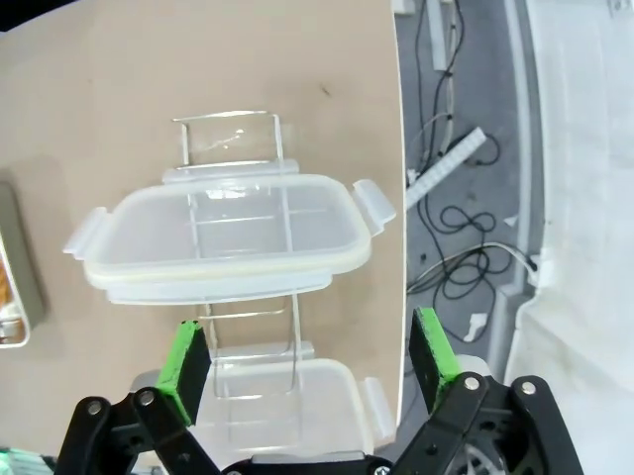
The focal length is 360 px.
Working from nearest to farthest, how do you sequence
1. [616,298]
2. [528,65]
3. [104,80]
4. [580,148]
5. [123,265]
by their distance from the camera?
1. [123,265]
2. [104,80]
3. [616,298]
4. [580,148]
5. [528,65]

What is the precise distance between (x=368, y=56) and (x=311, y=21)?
66 mm

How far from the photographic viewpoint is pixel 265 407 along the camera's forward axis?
1.259 ft

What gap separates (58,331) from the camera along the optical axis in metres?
0.33

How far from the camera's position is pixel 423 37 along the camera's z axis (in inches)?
47.65

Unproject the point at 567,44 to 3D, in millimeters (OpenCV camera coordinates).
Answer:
(940, -764, 983)

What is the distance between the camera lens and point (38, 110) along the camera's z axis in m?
0.28

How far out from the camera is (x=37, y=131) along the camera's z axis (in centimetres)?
28.5

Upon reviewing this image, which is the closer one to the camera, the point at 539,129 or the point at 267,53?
the point at 267,53

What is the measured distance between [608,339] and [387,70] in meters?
1.25

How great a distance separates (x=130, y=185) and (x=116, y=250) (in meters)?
0.13

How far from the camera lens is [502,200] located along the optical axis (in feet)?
4.62

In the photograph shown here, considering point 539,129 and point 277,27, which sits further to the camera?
point 539,129

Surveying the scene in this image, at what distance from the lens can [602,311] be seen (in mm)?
991

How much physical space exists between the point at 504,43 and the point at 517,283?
1.09m

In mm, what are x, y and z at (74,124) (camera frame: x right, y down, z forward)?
(-251, -122, 292)

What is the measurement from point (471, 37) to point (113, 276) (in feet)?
5.12

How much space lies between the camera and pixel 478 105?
130.5 centimetres

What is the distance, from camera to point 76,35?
26.9 cm

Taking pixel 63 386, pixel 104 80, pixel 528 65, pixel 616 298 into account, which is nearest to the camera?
pixel 104 80

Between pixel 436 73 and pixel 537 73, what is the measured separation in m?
0.46

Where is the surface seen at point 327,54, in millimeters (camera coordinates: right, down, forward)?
(6, -183, 315)

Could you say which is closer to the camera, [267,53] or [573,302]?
[267,53]
